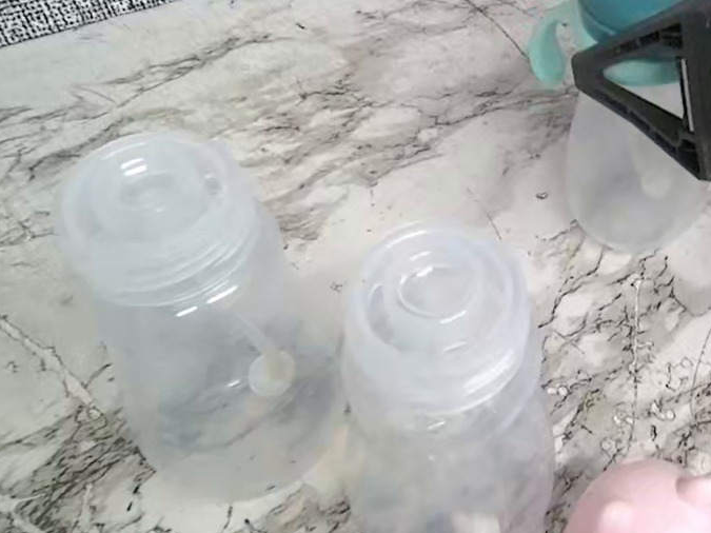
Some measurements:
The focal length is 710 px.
depth reading for pixel (100,349): 14.3 inches
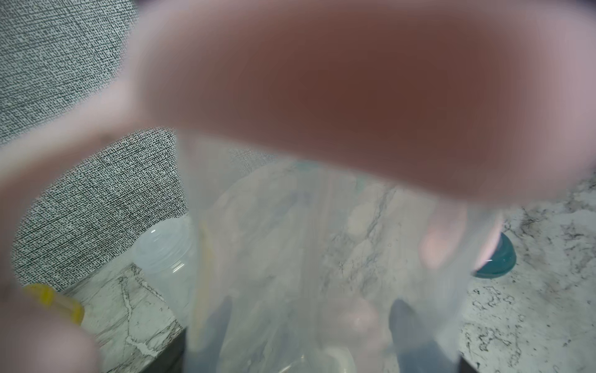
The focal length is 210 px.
depth reading for pixel (152,172): 18.7 inches
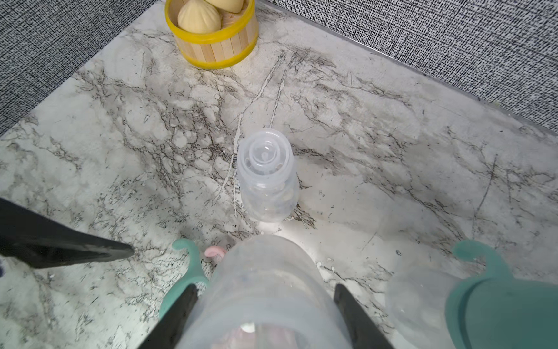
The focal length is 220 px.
depth reading for pixel (182,299): 3.2 inches
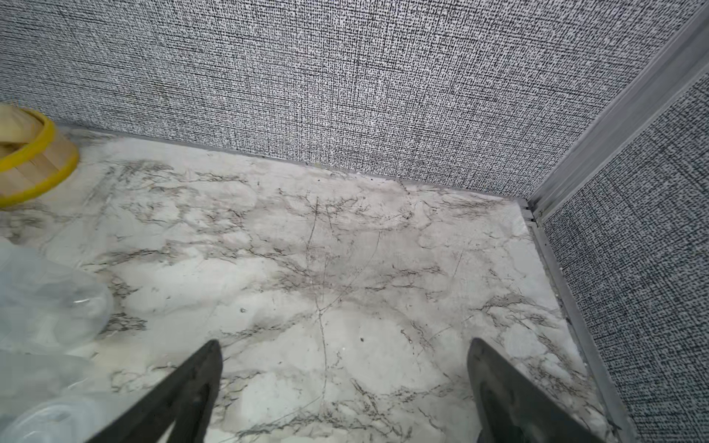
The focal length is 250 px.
depth reading for pixel (327,142): 18.3 inches
